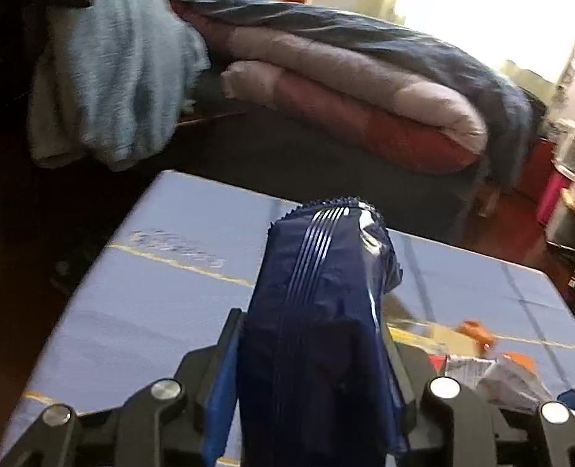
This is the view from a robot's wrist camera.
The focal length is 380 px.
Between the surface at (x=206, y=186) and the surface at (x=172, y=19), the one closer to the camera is the surface at (x=206, y=186).
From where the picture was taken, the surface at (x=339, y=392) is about 8.5 cm away.
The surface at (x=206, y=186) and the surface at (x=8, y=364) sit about 64.6 cm from each other.
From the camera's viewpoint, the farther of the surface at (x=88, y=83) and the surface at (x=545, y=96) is the surface at (x=545, y=96).
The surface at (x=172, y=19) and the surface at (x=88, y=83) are 25.0 cm apart.
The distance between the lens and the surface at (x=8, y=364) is 61.6 cm.
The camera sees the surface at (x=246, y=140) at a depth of 79.4 cm.
